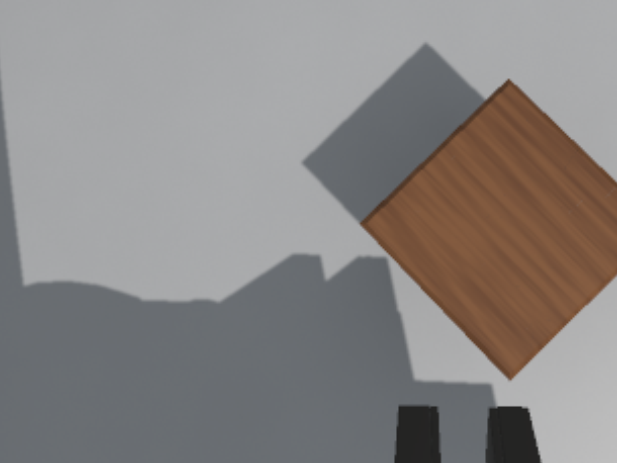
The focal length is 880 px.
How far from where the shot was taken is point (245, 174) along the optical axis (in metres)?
0.21

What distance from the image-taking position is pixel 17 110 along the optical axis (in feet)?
0.73

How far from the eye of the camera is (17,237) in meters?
0.22

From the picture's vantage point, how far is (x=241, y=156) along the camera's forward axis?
21.1 centimetres

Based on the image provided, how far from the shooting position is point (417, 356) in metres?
0.20

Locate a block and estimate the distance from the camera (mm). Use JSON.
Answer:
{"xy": [510, 227], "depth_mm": 161}

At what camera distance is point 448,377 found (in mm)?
201

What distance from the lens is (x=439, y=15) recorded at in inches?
8.06
